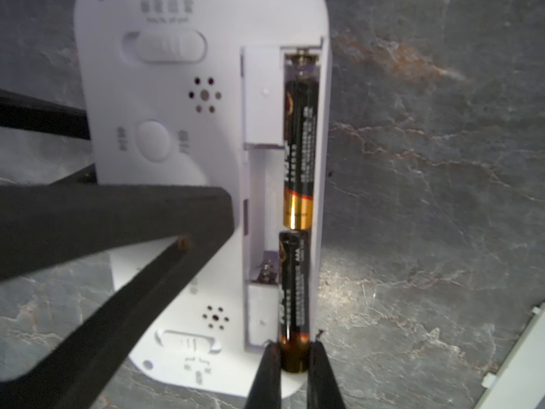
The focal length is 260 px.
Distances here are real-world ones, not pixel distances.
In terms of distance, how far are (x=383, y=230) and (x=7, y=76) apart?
20.2cm

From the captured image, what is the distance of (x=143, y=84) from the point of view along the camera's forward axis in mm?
80

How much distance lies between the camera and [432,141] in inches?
4.34

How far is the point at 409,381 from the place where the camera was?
0.14 metres

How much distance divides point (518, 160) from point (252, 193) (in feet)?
0.37

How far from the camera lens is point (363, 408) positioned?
0.491 feet

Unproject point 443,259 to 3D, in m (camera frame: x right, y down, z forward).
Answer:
(0.082, 0.025, 0.121)

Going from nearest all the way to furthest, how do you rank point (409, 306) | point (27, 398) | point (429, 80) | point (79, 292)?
1. point (27, 398)
2. point (429, 80)
3. point (409, 306)
4. point (79, 292)

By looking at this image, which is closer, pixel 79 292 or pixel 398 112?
pixel 398 112

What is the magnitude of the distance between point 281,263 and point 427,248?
0.08m

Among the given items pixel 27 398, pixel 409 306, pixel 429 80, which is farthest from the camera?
pixel 409 306

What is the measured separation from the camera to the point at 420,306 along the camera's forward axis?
0.421ft

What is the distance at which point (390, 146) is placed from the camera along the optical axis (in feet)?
0.38

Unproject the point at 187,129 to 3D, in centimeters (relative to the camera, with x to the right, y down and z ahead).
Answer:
(-2.5, -2.1, 8.1)

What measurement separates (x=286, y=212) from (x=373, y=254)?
2.72 inches

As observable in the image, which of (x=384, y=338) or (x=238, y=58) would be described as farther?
(x=384, y=338)

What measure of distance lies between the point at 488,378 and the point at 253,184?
0.510ft

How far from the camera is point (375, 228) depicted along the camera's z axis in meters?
0.12

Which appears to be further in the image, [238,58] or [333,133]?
[333,133]

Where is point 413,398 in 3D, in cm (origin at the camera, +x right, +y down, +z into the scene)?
(8.0, 10.1, 14.2)

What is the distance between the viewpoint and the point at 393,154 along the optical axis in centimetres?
11.5

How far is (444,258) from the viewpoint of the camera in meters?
0.12

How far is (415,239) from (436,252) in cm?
1.1
